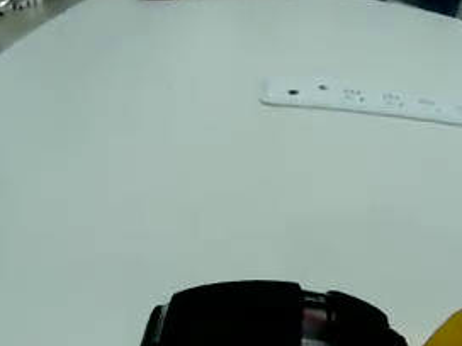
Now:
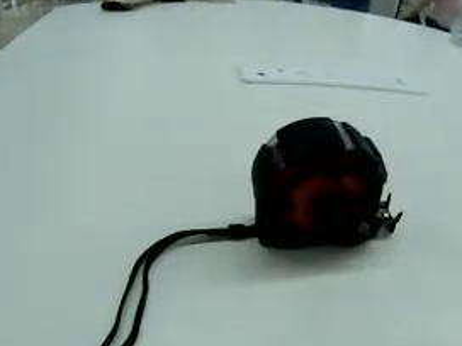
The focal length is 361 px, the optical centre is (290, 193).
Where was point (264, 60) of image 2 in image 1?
[306, 72]
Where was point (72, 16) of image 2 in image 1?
[110, 2]
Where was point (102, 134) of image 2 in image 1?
[46, 178]
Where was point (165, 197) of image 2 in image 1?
[76, 304]
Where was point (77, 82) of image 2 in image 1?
[60, 92]
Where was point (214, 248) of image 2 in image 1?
out of view
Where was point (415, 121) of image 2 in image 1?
out of view
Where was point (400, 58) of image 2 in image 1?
out of view
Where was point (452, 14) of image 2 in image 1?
out of view
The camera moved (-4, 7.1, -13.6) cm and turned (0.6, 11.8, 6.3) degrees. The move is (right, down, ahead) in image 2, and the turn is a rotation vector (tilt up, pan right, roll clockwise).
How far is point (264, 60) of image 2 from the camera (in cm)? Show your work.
Same point in image 1: (306, 72)
Lens distortion: too large to triangulate
Depth ~ 52.8 cm
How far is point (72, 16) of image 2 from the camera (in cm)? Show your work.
Same point in image 1: (110, 2)
Lens distortion: too large to triangulate
Depth ~ 66.4 cm
